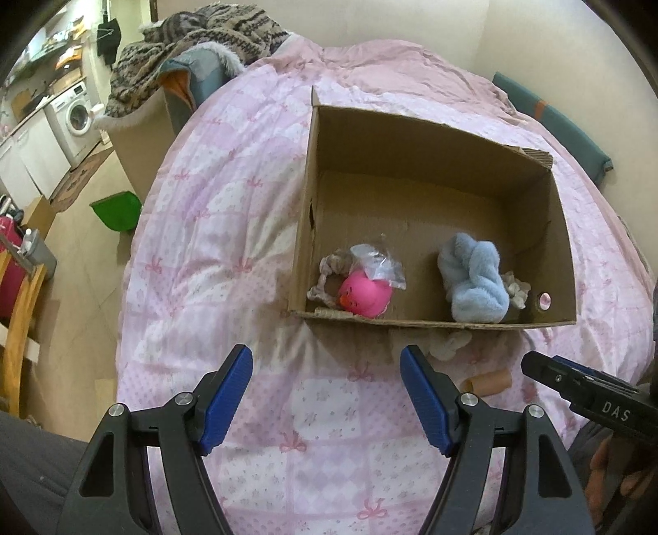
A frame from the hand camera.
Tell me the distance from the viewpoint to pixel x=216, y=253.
0.273 metres.
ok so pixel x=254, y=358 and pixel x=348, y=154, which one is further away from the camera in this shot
Pixel x=348, y=154.
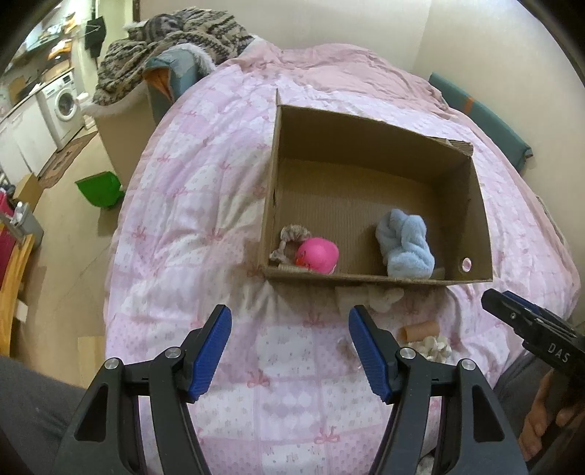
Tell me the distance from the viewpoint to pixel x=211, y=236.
0.292 metres.
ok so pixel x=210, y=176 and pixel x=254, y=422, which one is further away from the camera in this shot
Pixel x=210, y=176.
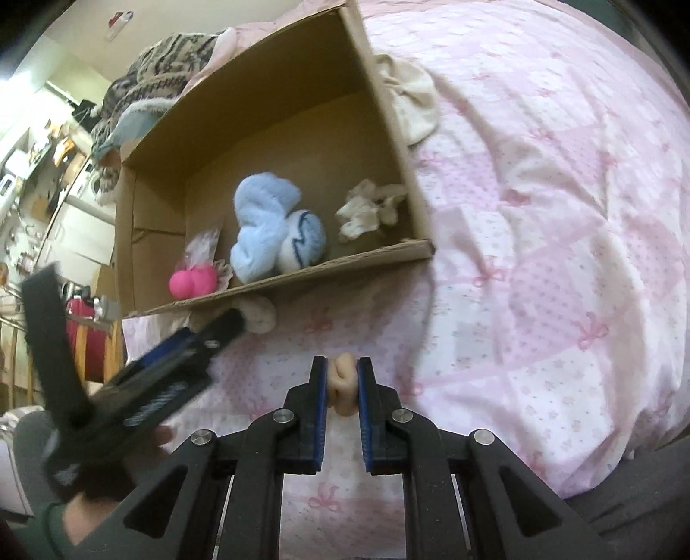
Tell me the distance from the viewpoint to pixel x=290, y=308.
0.215 metres.
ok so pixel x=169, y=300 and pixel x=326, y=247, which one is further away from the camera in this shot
Pixel x=169, y=300.
